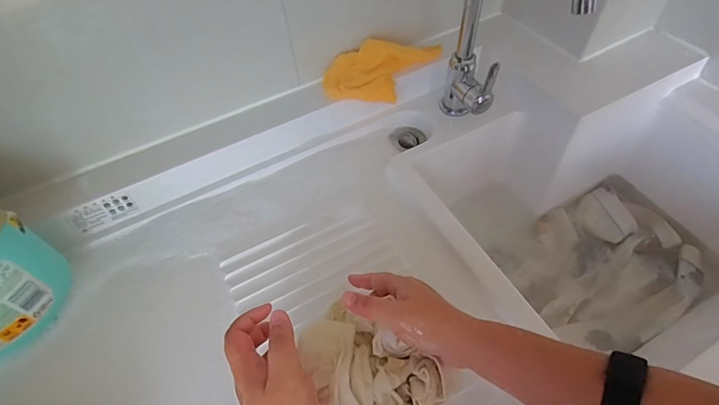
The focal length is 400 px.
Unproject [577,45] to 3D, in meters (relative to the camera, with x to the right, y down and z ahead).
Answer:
(0.344, -0.247, 0.635)

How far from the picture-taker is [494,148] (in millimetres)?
720

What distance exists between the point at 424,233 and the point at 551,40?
414 mm

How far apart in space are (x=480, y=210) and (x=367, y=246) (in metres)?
0.31

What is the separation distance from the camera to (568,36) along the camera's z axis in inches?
25.25

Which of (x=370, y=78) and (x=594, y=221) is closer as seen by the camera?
(x=370, y=78)

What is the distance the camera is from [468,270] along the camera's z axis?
1.632 ft

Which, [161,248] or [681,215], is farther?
[681,215]

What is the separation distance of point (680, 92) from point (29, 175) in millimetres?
966

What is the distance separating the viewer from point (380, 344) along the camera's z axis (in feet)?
1.20

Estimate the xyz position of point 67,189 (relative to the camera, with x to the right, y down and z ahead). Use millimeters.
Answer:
(-399, -17, 549)

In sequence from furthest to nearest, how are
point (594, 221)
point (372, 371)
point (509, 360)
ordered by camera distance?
point (594, 221) > point (372, 371) > point (509, 360)

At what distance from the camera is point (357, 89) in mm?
615

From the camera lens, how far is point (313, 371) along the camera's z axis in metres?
0.34

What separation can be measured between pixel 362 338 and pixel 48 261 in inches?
15.26

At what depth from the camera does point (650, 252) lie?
0.67 meters

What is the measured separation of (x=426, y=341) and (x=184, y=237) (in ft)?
1.23

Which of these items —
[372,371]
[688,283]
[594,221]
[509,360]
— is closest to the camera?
[509,360]

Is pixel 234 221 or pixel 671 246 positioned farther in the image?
pixel 671 246

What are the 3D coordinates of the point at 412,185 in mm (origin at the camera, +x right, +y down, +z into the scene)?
(77, -25, 585)

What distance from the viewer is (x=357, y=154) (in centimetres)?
63.6

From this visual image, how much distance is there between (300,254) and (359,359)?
0.21 metres

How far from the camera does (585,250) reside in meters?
0.69
